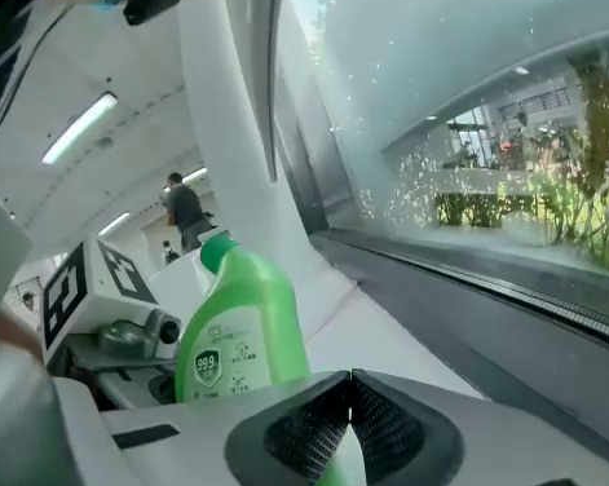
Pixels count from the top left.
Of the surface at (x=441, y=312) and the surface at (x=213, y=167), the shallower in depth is the surface at (x=441, y=312).
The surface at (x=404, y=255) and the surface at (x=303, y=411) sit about 13.5 inches from each other.
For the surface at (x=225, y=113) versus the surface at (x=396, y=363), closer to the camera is the surface at (x=396, y=363).
